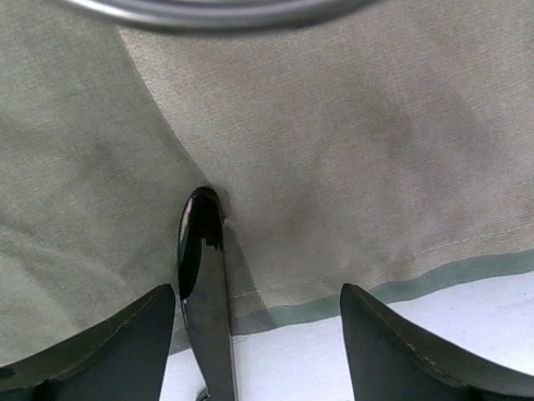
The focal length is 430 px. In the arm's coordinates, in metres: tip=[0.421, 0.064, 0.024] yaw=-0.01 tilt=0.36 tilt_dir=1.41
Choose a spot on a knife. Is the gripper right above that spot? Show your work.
Knife: at (201, 239)
Going straight down, the gripper lands at: (254, 286)
Error right in the picture ≈ -0.017 m
Error up in the picture ≈ 0.023 m
Picture right, in the arm's axes = (cos(yaw), sin(yaw)) = (cos(-0.01), sin(-0.01)) = (1.000, -0.010)
Picture up, in the arm's axes = (-sin(yaw), cos(yaw)) = (0.010, 1.000)
Move = error right × picture right + error up × picture up = -0.017 × (1.000, -0.010) + 0.023 × (0.010, 1.000) = (-0.017, 0.023) m
Goal = tip + move = (0.421, 0.064) + (-0.017, 0.023) = (0.404, 0.087) m
Length of the move = √((-0.017)² + 0.023²) = 0.029 m
Lined up (within 0.02 m)? 0.029 ≥ 0.02, so no
